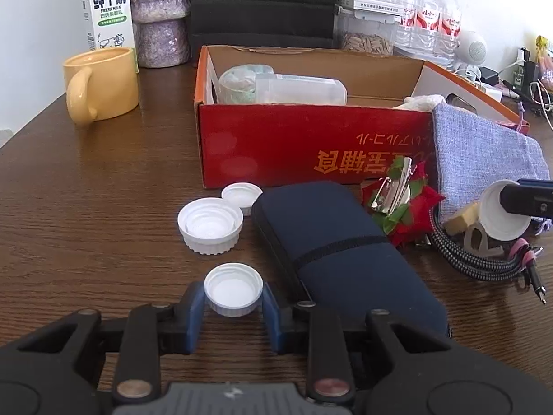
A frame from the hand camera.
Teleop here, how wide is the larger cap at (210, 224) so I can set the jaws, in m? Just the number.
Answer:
0.042
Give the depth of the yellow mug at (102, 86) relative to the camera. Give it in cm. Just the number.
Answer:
36.5
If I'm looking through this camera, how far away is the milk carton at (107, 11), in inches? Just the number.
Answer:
18.6
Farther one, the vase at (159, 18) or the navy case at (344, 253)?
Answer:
vase
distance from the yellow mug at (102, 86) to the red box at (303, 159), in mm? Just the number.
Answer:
263
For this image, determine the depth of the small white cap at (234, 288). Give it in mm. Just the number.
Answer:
163
